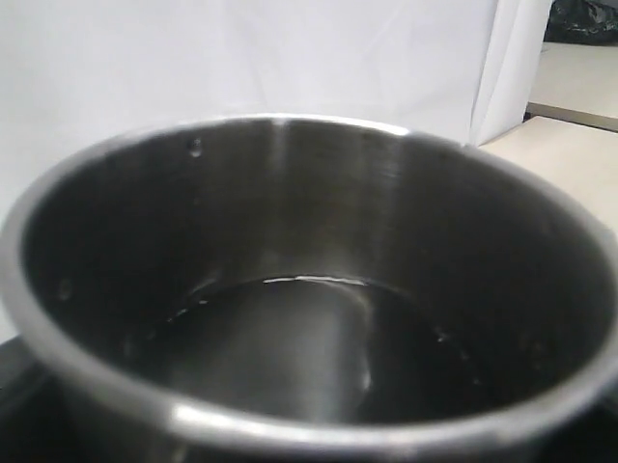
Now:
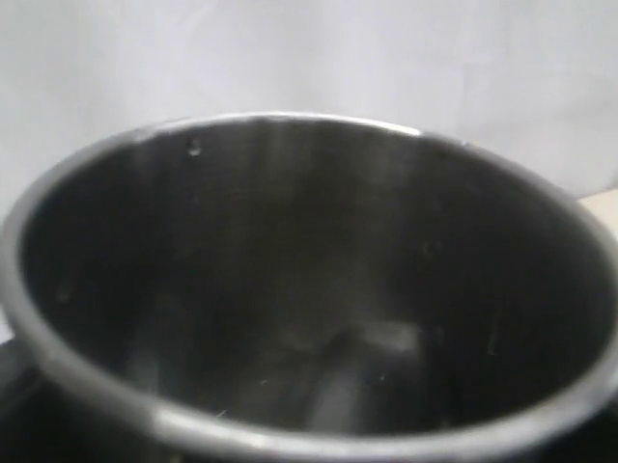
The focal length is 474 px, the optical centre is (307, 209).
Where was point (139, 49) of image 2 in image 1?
out of view
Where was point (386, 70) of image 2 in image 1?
[139, 127]
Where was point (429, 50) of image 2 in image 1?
[180, 103]
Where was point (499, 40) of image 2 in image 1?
[249, 86]
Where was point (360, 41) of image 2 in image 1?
[101, 104]
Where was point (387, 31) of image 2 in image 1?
[129, 91]
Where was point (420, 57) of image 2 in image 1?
[173, 110]
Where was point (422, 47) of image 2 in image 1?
[172, 102]
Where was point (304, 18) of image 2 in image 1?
[27, 90]
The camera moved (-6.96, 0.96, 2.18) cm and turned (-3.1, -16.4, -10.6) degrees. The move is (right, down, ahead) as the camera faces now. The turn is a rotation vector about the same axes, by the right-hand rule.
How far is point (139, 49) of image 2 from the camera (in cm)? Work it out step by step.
In image 1: out of view, so can't triangulate
Depth ≈ 29.9 cm
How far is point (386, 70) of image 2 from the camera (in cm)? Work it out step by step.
In image 1: (139, 127)
Lens distortion: small
With the camera's turn undone = (139, 127) rotated by (3.1, 16.4, 10.6) degrees = (299, 89)
Parallax in x = 299 - 386 = -87 px
Pixels from centre = 299 - 307 = -8 px
Depth = (focal length × move right - pixels from centre × move ahead) / parallax = (474 × (-6.96) - (-8) × 2.18) / (-87) = (-3299.04 - (-17.44)) / (-87) = -3281.6 / (-87) = 37.7 cm
